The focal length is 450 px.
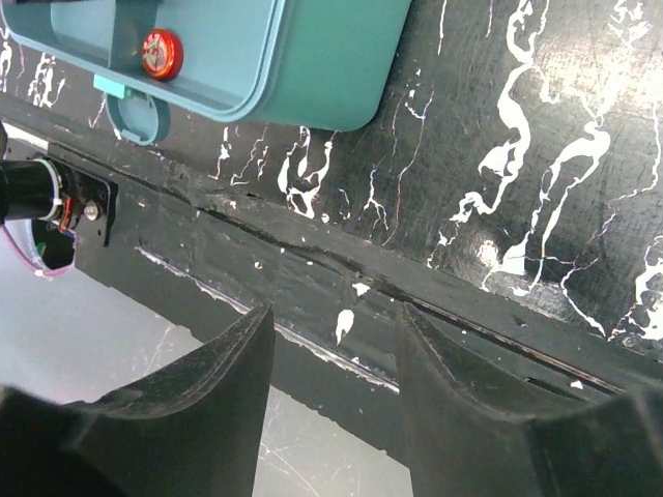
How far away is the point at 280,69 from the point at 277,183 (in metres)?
0.159

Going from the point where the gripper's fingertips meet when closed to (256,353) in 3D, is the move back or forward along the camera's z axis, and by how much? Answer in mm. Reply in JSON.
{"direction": "back", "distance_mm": 31}

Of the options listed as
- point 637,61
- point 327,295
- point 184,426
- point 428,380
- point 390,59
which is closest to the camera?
point 184,426

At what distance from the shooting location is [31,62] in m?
0.496

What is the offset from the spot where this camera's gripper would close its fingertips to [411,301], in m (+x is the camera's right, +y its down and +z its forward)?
(0.056, 0.017, 0.164)

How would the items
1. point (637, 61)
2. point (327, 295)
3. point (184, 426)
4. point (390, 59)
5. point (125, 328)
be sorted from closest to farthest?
point (184, 426)
point (637, 61)
point (390, 59)
point (327, 295)
point (125, 328)

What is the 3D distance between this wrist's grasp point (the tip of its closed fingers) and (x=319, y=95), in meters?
0.133

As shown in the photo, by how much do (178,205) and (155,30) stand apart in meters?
0.195

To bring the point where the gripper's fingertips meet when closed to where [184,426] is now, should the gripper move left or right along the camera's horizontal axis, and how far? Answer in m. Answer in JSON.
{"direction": "left", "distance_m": 0.022}

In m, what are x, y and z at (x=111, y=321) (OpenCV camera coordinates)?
(-0.239, 0.079, 0.488)

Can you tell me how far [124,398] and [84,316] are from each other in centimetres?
51.2

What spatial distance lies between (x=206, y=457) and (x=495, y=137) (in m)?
0.248

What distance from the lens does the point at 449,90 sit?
0.277 meters

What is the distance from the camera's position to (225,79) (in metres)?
0.232

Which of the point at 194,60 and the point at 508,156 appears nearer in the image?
the point at 194,60

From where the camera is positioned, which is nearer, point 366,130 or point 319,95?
point 319,95

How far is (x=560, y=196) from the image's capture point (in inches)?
10.01

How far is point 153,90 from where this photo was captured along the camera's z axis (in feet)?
0.709

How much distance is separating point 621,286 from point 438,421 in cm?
21.6

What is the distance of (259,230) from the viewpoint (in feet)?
1.225

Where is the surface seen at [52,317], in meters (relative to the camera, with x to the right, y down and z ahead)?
(-0.343, 0.085, 0.552)

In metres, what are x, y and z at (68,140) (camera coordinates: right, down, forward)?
(-0.284, -0.117, 0.487)

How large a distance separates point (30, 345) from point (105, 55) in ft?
1.572

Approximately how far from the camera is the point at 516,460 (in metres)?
0.051

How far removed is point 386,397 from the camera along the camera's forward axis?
33.0 centimetres

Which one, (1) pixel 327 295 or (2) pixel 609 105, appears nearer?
(2) pixel 609 105

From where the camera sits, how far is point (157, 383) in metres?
0.082
